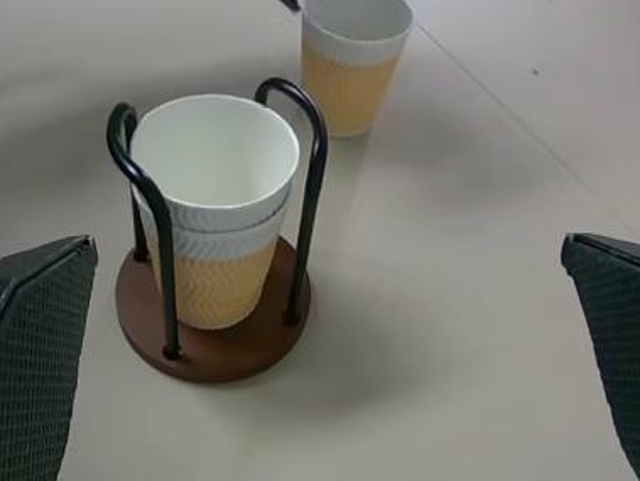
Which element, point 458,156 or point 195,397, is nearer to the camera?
point 195,397

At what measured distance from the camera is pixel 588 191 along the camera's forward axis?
0.454m

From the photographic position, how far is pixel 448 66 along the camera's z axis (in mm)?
521

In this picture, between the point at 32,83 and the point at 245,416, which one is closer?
the point at 245,416

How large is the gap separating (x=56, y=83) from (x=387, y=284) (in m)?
0.264

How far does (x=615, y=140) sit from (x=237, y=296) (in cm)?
32.8

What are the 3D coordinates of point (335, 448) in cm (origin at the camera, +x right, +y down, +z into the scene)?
(0.6, 9.5, 31.5)

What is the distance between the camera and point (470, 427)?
332 mm

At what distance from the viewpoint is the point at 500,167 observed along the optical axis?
455 millimetres

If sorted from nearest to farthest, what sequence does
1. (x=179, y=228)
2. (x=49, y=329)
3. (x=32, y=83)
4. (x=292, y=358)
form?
(x=49, y=329), (x=179, y=228), (x=292, y=358), (x=32, y=83)

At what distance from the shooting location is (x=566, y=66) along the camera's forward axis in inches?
21.61

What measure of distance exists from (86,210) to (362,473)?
20.6cm

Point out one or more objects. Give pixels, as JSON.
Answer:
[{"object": "stacked cups", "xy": [215, 205]}]

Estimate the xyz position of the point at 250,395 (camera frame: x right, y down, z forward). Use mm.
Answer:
(-34, 74, 323)

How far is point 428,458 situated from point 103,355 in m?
0.160

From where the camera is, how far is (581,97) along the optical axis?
52.3 centimetres

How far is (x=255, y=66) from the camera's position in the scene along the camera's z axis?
480 millimetres

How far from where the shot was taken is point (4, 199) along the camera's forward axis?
1.219 feet
